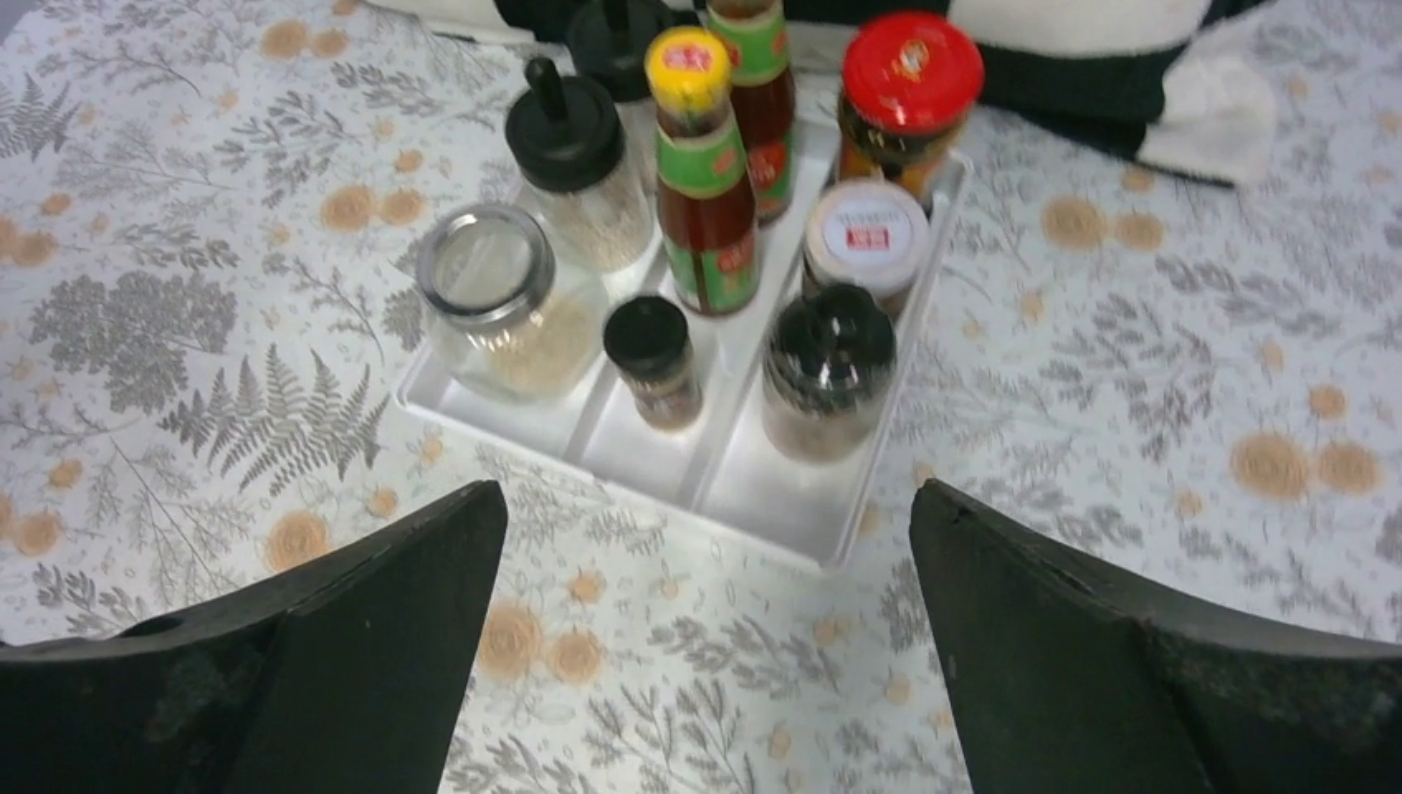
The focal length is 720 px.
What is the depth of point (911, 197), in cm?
36.1
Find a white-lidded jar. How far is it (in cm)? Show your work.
Location: (868, 224)
Edges: (807, 227), (928, 261)
Span in the image = √((928 - 807)² + (261 - 227)²) = 126 px
Actual span ≈ 6.2 cm
Depth = focal length · actual span / span in the image = 720 · 6.2 / 126 = 35.4 cm
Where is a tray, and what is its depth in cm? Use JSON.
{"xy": [708, 470], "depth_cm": 42.3}
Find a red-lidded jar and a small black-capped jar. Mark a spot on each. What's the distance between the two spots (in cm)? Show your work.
Red-lidded jar: at (913, 65), depth ≈ 33.6 cm
Small black-capped jar: at (645, 330), depth ≈ 33.8 cm
Gap across the image ≈ 17.8 cm
Depth gap = 33.8 - 33.6 = 0.2 cm
Distance = √(gap across the image² + depth gap²) = √(17.8² + 0.2²) = 17.8 cm
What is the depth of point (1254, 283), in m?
0.43
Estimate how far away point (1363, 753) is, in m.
0.05
